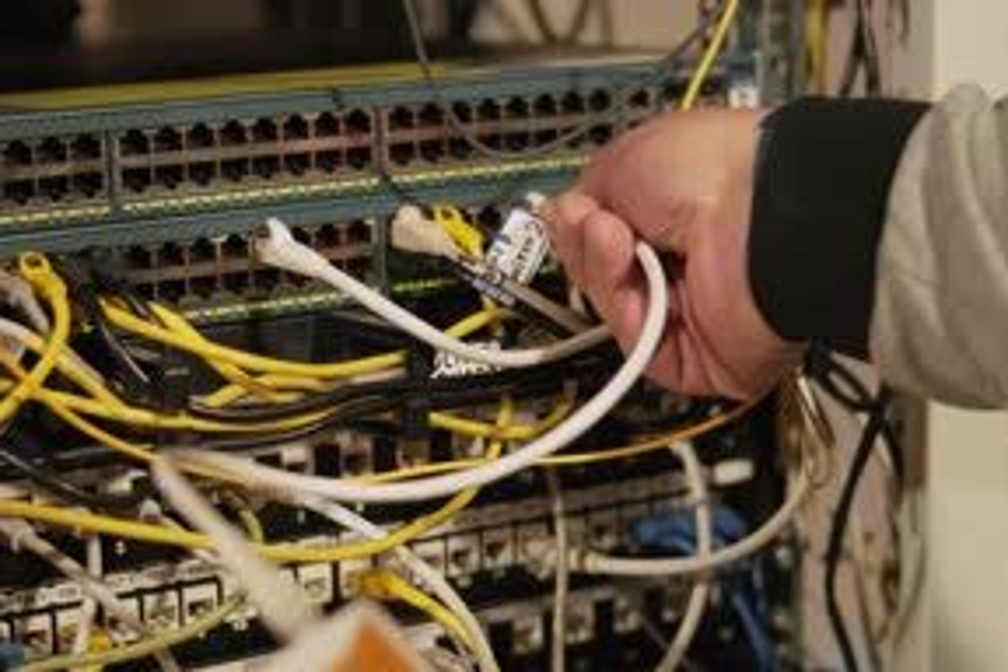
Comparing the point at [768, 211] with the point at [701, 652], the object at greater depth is the point at [701, 652].
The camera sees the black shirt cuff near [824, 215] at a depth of one hundred forty-five centimetres.
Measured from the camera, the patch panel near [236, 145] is one hundred fifty-four centimetres away.
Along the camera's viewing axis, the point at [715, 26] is one hundred sixty-four centimetres out.
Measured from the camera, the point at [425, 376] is one hundred fifty-six centimetres away.
